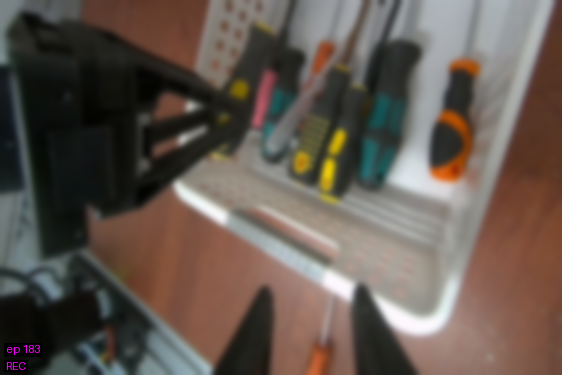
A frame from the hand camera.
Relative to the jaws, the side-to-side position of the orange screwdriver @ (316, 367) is 5mm to the right.
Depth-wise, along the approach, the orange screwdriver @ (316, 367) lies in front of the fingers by 62mm.
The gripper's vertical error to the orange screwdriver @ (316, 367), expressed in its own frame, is 170mm down.
